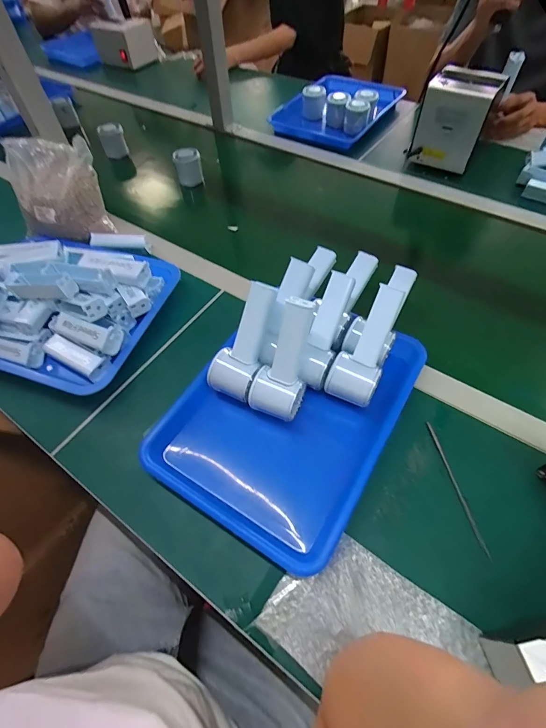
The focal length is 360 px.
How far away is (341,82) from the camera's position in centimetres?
106.7

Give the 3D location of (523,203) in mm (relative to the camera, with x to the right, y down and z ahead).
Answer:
(513, -329, 743)

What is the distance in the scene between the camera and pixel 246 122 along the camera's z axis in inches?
37.50

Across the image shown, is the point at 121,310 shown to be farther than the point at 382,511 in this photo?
Yes

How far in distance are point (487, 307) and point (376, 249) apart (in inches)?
14.09

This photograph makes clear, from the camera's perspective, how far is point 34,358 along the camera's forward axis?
543 millimetres

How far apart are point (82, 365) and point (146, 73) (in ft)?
4.292

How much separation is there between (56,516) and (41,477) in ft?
0.475

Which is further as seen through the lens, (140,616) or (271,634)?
(140,616)

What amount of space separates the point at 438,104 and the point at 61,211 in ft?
2.447

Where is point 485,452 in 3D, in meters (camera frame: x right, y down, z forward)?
(0.267, 0.111, 0.456)

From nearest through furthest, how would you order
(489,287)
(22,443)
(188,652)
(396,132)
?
(188,652), (22,443), (489,287), (396,132)

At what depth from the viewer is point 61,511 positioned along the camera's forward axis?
698mm

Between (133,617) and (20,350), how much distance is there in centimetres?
41.4

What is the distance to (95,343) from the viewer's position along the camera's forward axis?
50.4cm

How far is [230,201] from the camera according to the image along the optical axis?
1015 mm

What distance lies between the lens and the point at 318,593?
1.210 ft

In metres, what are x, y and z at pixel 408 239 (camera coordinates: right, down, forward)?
(0.392, -0.359, 1.045)

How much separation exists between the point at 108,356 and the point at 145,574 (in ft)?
1.066

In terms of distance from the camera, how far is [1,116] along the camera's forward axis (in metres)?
1.053

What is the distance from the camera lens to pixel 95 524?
60.5cm

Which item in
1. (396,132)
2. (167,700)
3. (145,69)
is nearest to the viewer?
(167,700)
